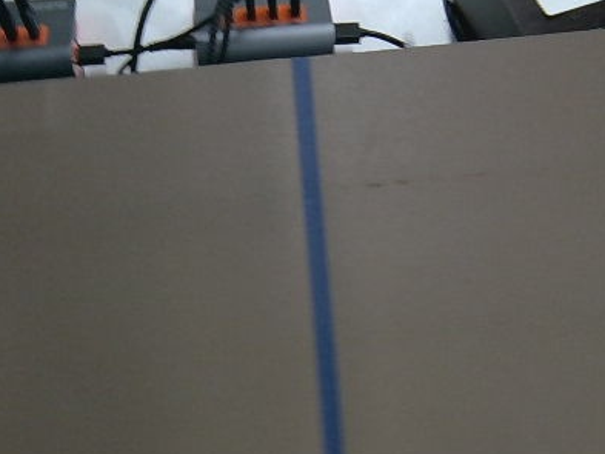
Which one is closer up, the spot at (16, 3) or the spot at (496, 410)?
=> the spot at (496, 410)
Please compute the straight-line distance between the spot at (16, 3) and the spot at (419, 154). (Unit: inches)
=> 10 inches
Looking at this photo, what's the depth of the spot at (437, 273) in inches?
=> 15 inches
